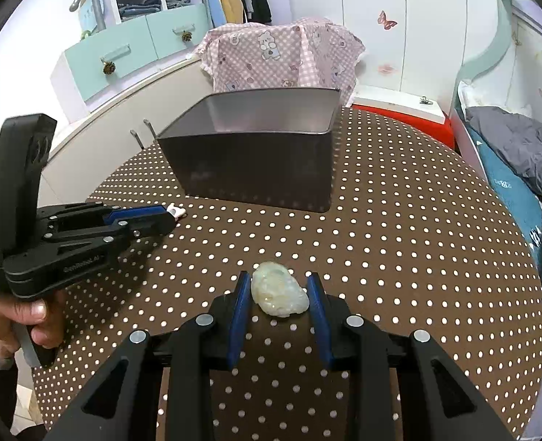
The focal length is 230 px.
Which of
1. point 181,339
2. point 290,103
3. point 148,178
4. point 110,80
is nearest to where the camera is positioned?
point 181,339

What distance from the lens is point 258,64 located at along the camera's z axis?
764mm

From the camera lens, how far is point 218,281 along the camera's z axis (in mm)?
145

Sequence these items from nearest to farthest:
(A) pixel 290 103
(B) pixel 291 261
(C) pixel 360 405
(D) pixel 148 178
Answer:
(C) pixel 360 405
(B) pixel 291 261
(A) pixel 290 103
(D) pixel 148 178

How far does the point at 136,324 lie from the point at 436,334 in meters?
0.200

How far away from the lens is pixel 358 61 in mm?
1080

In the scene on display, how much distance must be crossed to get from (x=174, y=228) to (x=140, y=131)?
70.0cm

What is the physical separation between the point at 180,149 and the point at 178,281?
0.330ft

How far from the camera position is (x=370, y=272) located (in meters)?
0.132

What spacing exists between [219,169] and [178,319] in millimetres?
112

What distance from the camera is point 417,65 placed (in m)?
0.920

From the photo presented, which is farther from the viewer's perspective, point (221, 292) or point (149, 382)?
point (221, 292)

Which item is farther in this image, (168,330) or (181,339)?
(168,330)

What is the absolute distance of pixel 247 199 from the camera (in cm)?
18.3

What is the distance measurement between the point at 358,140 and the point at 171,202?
0.208 metres

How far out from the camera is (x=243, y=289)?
102mm

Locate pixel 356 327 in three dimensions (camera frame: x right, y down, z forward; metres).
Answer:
(0.030, 0.038, 0.069)

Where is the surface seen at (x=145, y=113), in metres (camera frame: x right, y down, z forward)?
(-0.455, -0.385, 0.656)

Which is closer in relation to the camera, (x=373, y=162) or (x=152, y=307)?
(x=152, y=307)

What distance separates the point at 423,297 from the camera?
11.2 centimetres

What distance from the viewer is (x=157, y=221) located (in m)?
0.165

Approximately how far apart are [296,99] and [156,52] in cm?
89.7

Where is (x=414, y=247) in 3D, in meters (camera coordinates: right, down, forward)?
(0.101, 0.019, 0.136)
